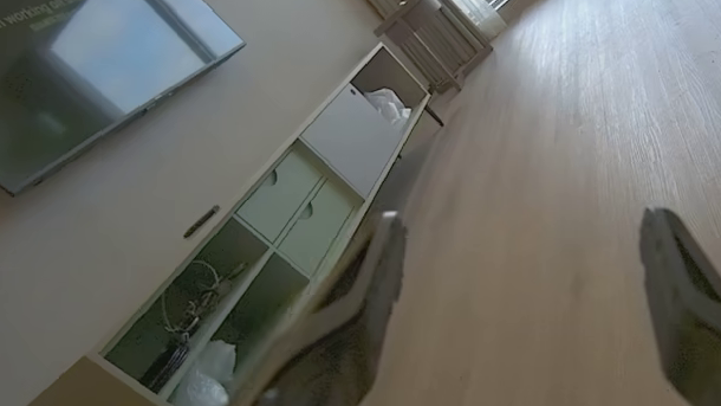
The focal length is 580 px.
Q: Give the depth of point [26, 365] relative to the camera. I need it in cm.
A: around 160 cm
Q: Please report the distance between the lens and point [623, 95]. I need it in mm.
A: around 1447 mm
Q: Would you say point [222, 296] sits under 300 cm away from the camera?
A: yep
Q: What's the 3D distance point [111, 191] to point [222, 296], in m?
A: around 0.50 m
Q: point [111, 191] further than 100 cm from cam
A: yep
